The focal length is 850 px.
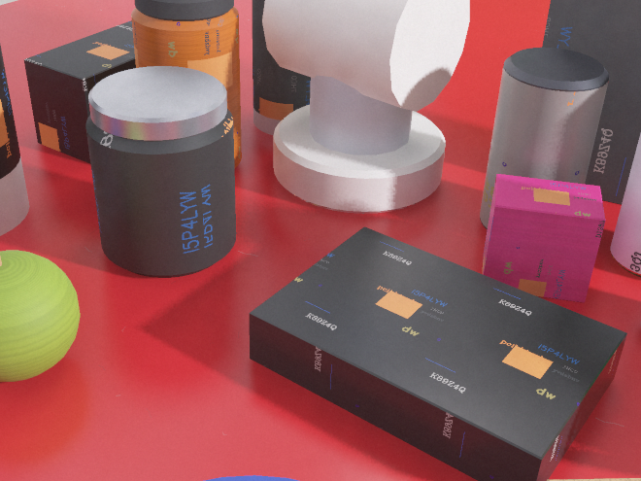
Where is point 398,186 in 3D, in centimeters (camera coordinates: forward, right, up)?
(60.1, 5.6, 3.9)

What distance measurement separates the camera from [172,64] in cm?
58.2

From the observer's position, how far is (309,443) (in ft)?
1.390

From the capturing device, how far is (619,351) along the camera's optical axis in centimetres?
45.0

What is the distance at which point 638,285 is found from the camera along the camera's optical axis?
54.8cm

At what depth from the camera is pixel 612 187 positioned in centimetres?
62.9

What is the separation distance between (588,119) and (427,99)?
0.381 feet

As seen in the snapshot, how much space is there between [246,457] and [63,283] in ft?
0.433

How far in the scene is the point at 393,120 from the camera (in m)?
0.604

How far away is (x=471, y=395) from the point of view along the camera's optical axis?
408 millimetres

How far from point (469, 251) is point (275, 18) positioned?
208 millimetres

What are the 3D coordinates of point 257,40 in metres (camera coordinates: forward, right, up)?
(0.679, -0.050, 0.160)

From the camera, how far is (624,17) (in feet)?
1.859

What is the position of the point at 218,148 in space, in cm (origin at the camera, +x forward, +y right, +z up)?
(50.3, -6.1, 5.5)

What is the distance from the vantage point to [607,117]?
60.5 centimetres
